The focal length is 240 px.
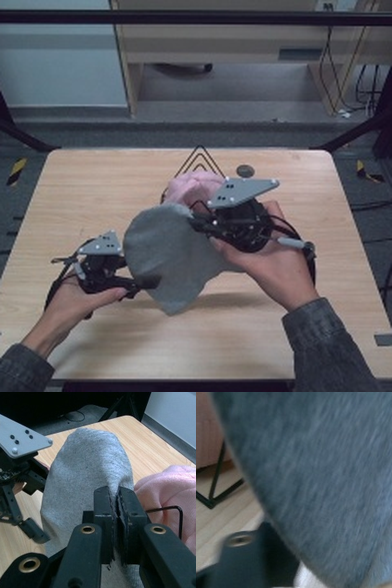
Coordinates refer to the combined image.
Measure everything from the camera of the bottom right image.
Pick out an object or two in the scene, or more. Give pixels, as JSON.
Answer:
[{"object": "grey hat", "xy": [330, 461]}]

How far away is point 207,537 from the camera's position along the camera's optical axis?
0.186 meters

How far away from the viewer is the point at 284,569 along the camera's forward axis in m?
0.083

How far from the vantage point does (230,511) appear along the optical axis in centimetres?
19.9

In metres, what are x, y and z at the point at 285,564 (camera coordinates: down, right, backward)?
(0.025, -0.002, -0.082)

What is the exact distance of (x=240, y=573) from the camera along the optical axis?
6.0cm

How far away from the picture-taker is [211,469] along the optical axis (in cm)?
22.3

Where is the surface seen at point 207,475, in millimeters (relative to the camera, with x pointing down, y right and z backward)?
(-12, -71, -218)

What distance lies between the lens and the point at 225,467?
22.6 centimetres

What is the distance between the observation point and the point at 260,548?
0.070m

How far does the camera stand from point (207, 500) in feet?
0.654
